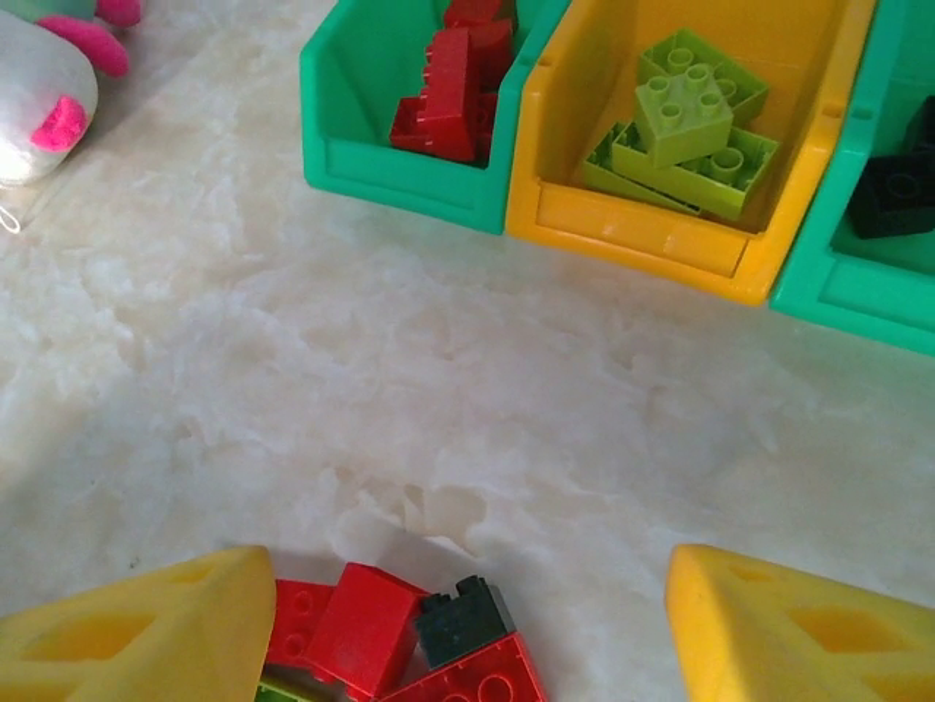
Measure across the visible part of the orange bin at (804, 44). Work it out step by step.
True span ≈ 12.1 cm
Edges: (532, 72), (828, 157)
Span in pixels = √((828 − 532)² + (157 − 72)²) = 308 px
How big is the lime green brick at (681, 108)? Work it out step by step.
True span ≈ 3.6 cm
Edges: (672, 76), (695, 156)
Span in pixels = √((695 − 672)² + (156 − 76)²) = 83 px
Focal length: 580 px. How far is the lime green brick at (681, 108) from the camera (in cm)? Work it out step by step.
Depth = focal length × true span ÷ span in pixels = 580 × 3.6 ÷ 83 = 25.2 cm
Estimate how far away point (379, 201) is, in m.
0.306
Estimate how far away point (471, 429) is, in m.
0.274
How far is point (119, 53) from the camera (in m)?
0.415
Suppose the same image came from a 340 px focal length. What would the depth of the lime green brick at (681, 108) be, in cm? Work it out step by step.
Depth = focal length × true span ÷ span in pixels = 340 × 3.6 ÷ 83 = 14.7 cm
